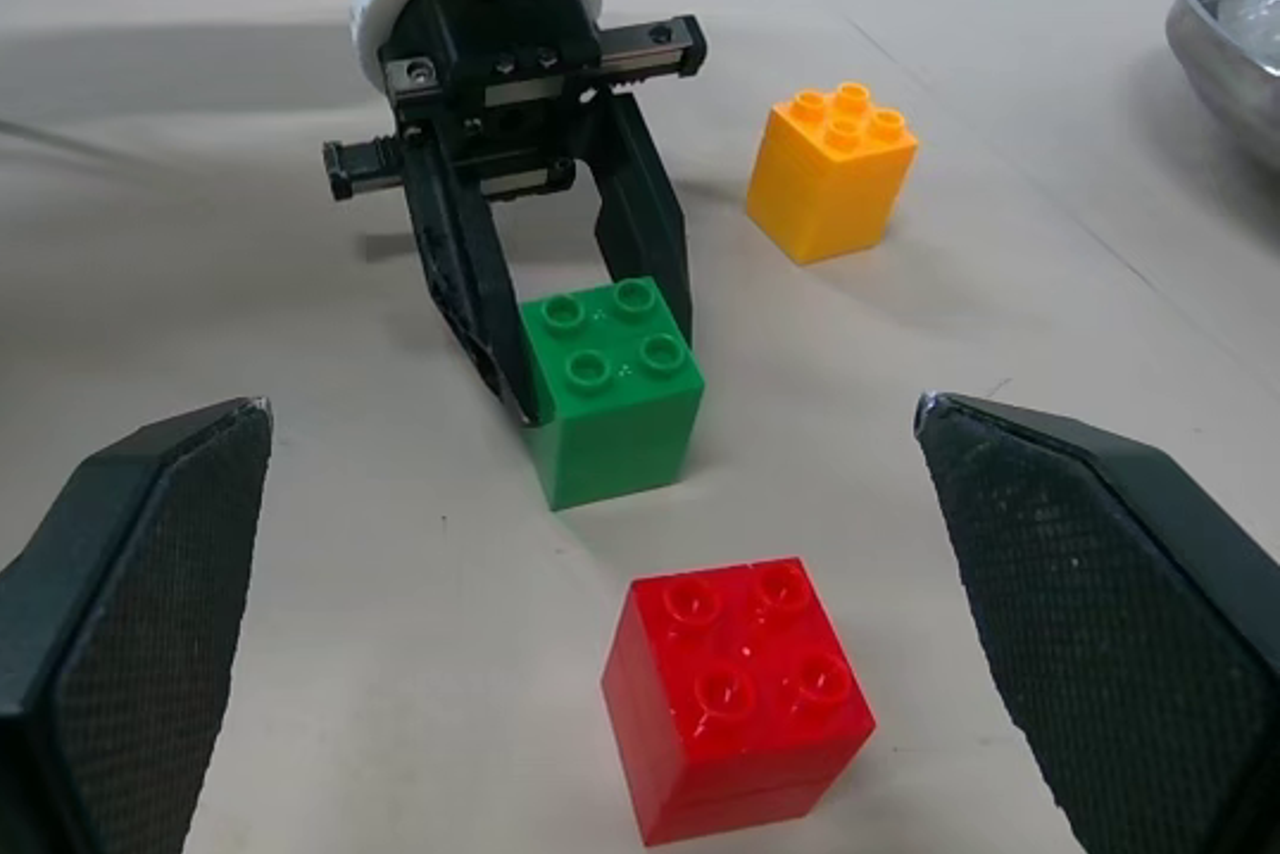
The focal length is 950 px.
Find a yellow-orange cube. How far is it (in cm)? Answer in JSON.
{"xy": [836, 170], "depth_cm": 24.8}
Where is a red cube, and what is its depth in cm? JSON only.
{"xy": [738, 693], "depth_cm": 13.6}
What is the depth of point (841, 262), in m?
0.271
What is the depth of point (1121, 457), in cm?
7.5
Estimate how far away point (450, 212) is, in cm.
21.1
